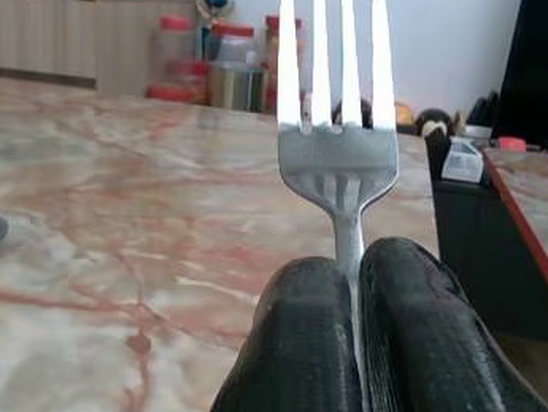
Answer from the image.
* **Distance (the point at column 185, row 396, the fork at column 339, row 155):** 257 millimetres.
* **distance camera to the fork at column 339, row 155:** 127 millimetres.
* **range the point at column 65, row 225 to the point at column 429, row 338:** 537 millimetres.
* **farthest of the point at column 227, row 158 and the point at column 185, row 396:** The point at column 227, row 158.
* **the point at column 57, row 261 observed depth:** 495 millimetres.
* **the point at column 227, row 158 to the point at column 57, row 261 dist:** 370 millimetres.
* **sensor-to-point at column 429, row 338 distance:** 68 millimetres.
